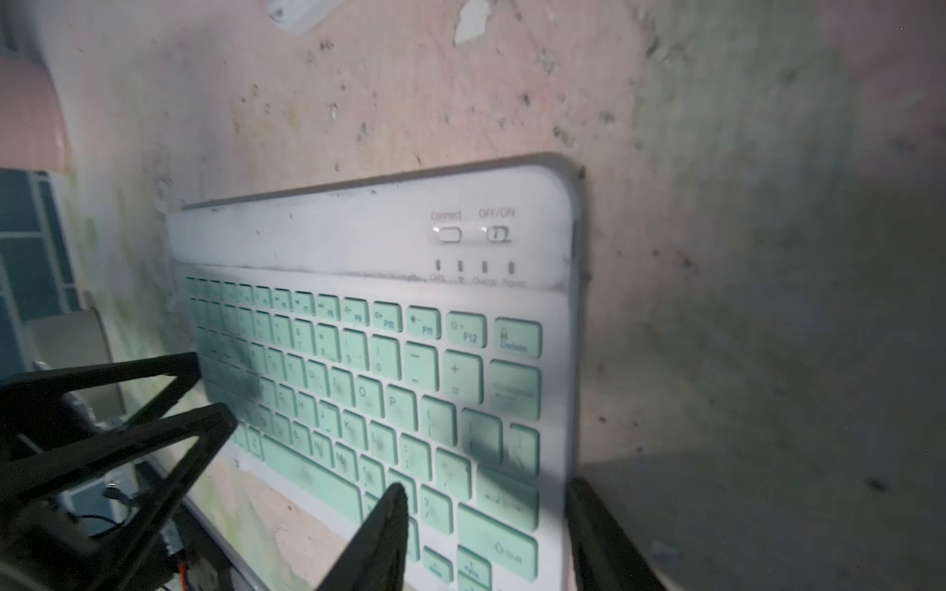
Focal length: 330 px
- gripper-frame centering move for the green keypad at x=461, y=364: left: 0.5 cm, up: 2.8 cm
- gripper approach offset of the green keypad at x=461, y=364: 2.0 cm
